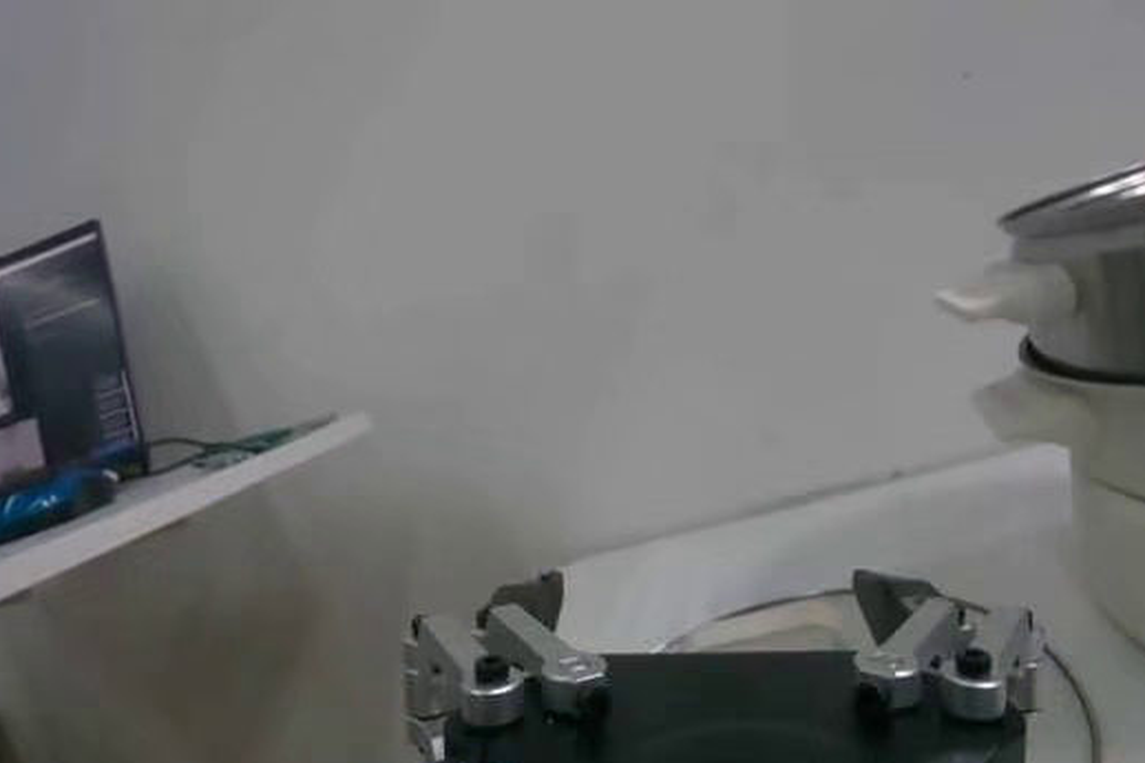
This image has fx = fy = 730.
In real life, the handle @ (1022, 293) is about 0.067 m long.
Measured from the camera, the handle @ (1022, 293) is 0.319 m away.
